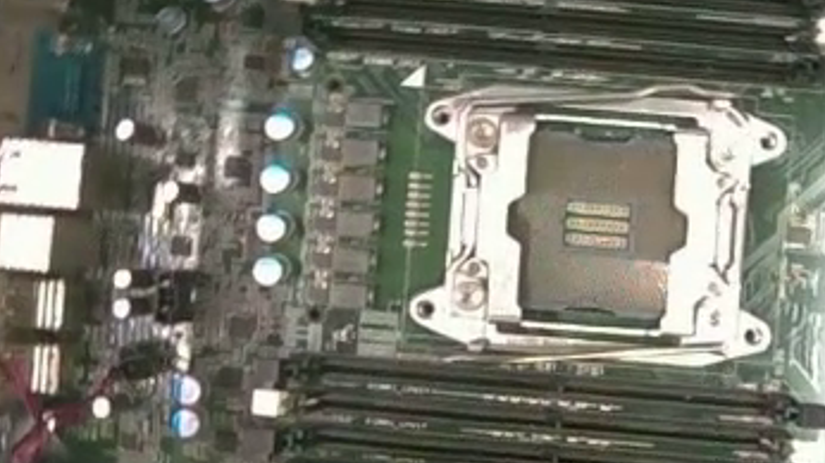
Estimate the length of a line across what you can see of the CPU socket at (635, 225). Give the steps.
Physical span ≈ 8.4 cm
Opposite edges: (451, 212), (743, 233)
Span in the image = √((743 - 451)² + (233 - 212)²) = 293 px
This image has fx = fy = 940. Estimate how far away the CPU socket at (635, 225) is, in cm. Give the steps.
Depth = focal length · physical span / span in the image = 940 · 8.4 / 293 = 26.9 cm
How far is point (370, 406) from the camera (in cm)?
27.0
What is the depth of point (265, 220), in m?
0.266
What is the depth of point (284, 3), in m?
0.264
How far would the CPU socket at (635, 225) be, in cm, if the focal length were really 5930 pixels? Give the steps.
Depth = focal length · physical span / span in the image = 5930 · 8.4 / 293 = 170.0 cm
